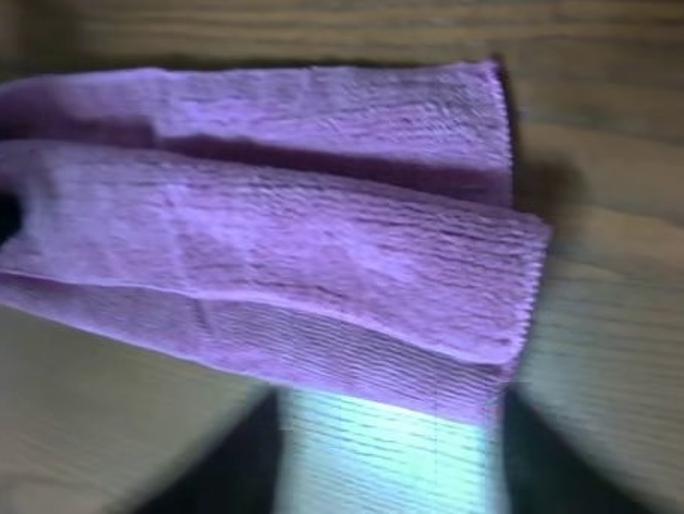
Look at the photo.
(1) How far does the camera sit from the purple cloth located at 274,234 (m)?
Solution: 0.191 m
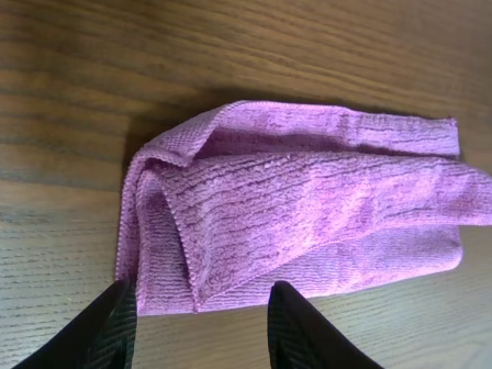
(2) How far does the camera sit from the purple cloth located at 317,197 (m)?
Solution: 0.215 m
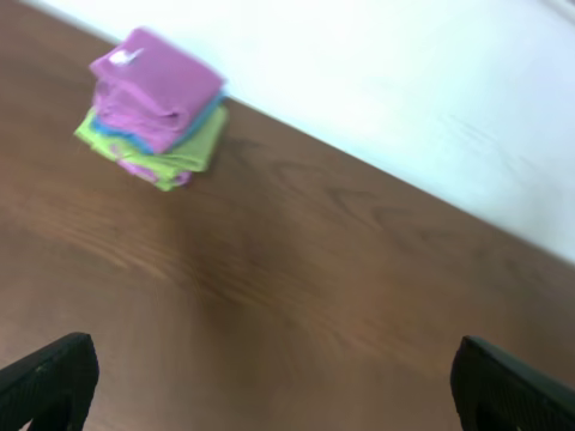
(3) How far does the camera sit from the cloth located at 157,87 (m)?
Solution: 0.475 m
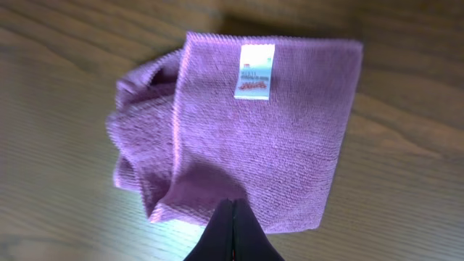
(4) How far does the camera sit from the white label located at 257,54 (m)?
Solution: 0.152 m
